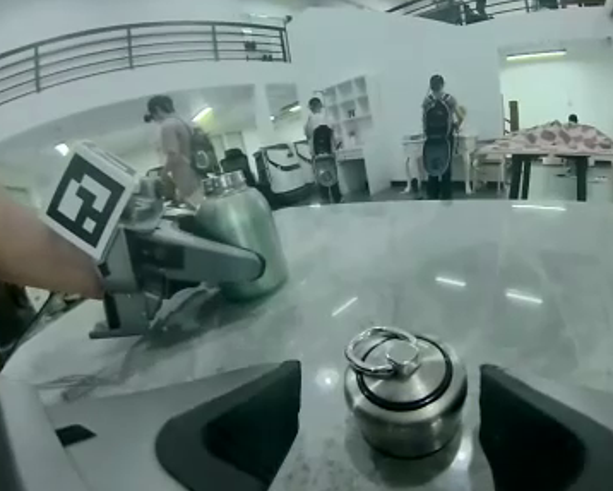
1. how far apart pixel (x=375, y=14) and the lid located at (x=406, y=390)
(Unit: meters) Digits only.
5.0
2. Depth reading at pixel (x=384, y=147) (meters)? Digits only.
4.1
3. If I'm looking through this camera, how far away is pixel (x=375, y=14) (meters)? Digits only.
3.2
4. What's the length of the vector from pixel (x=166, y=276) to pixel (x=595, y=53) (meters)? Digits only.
7.0
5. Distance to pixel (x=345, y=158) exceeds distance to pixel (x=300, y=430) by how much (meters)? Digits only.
4.2
